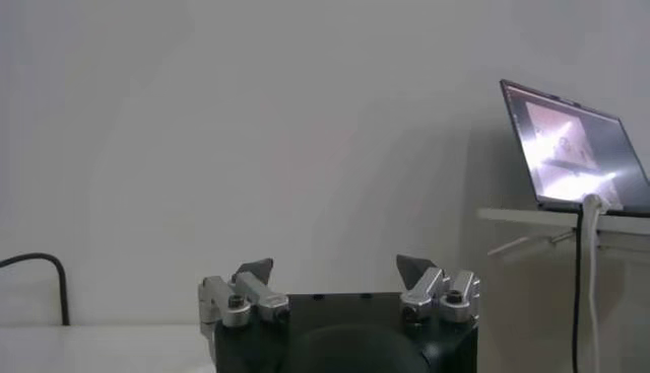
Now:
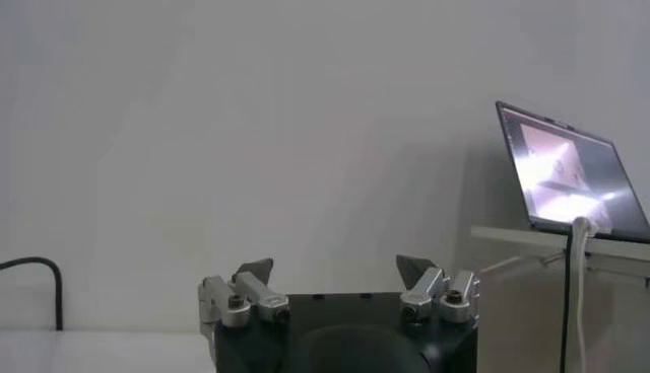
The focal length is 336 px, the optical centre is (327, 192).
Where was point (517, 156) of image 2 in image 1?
[523, 135]
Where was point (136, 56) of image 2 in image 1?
[128, 44]
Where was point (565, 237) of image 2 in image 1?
[575, 216]
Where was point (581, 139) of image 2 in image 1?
[587, 116]
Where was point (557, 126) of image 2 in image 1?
[563, 103]
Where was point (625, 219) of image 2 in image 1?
[633, 195]
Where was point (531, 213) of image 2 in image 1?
[539, 192]
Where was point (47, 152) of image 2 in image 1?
[42, 146]
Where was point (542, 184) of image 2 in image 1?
[549, 163]
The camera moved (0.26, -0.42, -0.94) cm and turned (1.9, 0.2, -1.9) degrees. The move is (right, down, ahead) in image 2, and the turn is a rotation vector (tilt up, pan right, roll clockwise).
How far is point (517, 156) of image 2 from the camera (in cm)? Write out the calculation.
Same point in image 1: (523, 135)
Lens distortion: small
With the camera's turn undone = (523, 135) rotated by (-1.9, -0.2, 1.9) degrees = (522, 153)
Disparity in x = 522 - 517 = 5 px, too small to triangulate
Depth by eye ≈ 56.4 cm
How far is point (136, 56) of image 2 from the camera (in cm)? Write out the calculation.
Same point in image 1: (128, 44)
Lens distortion: small
With the camera's turn undone = (128, 44) rotated by (-1.9, -0.2, 1.9) degrees = (134, 50)
Disparity in y = 50 - 56 = -6 px, too small to triangulate
Depth by eye ≈ 47.7 cm
